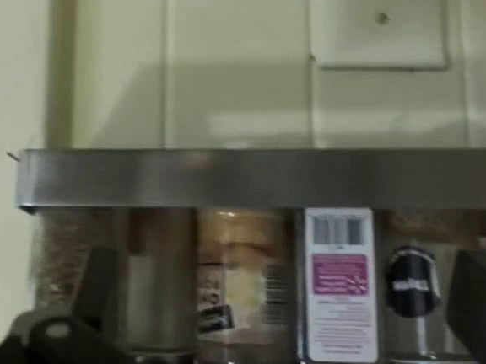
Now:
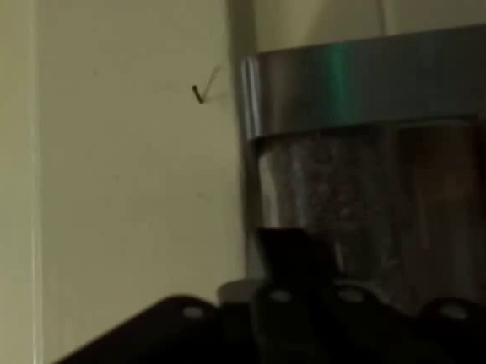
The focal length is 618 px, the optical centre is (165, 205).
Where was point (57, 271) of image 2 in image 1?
out of view
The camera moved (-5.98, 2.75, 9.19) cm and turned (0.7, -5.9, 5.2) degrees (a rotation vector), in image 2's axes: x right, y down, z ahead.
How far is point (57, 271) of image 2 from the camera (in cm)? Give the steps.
Same point in image 1: out of view, so can't triangulate
Estimated depth ≈ 25.6 cm
